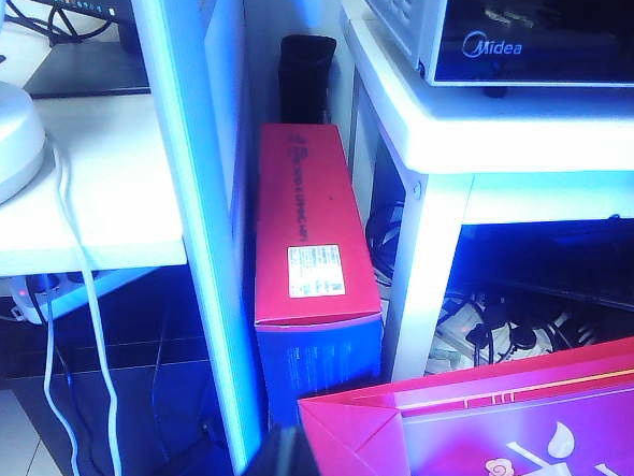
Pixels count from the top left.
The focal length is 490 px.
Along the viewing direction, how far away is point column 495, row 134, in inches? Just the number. 10.8
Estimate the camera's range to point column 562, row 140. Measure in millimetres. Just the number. 275
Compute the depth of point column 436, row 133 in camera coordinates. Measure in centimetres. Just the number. 27.5
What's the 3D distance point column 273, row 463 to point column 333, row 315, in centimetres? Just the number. 28.0
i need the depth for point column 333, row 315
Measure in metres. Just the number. 0.363
